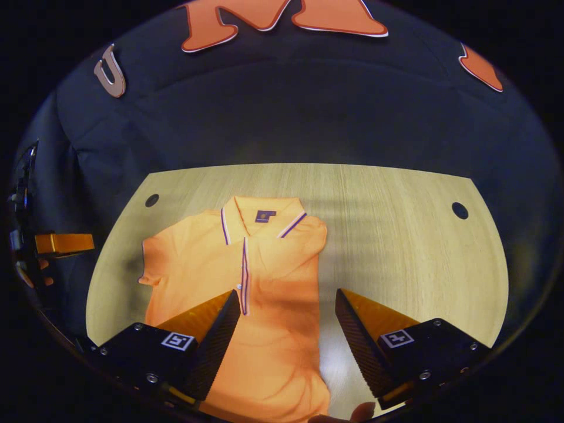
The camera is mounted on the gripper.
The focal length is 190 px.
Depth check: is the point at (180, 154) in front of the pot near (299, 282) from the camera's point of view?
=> not in view
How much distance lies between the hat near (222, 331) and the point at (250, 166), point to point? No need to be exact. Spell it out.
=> not in the image
Can you see a wooden table?
=> yes
